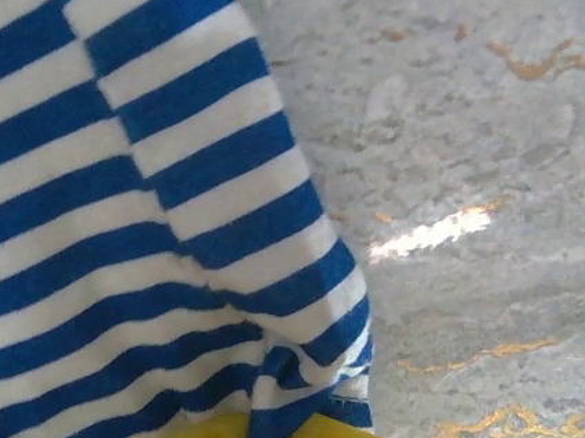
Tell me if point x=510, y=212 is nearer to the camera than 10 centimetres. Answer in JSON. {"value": true}
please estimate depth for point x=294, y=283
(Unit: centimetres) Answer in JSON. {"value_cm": 7.5}
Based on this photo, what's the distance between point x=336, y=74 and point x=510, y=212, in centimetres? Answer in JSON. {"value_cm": 3.5}
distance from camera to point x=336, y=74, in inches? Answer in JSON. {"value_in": 3.0}
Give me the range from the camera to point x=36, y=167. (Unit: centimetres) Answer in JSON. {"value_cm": 7.5}
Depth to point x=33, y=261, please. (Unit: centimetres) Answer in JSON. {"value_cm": 7.9}
